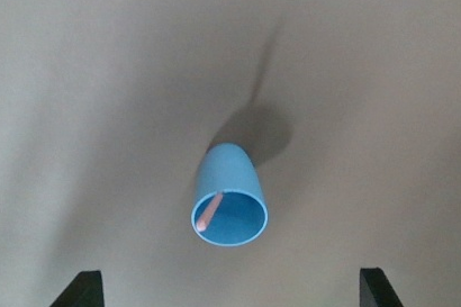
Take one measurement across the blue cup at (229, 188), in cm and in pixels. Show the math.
True size ≈ 11.7 cm
Opposite edges: (229, 143), (229, 245)
Size in pixels = 245 - 143 = 102 px
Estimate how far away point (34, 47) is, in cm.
44.0
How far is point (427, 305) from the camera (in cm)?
73.4
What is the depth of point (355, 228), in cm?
62.2
